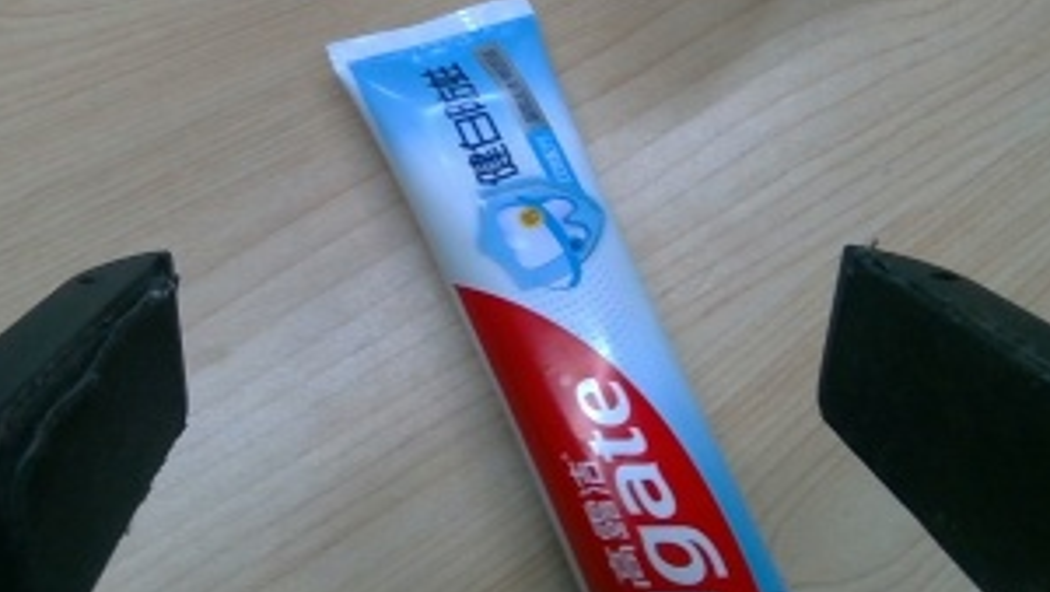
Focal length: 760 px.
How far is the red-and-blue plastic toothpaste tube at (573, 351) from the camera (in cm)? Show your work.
Real span ≈ 3.8 cm
Edges: (497, 385), (654, 316)
Span in the image = √((654 − 497)² + (385 − 316)²) = 171 px
Depth = focal length × real span / span in the image = 760 × 3.8 / 171 = 16.9 cm
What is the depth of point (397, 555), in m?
0.174
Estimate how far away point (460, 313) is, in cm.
17.7
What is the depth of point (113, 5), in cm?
22.4
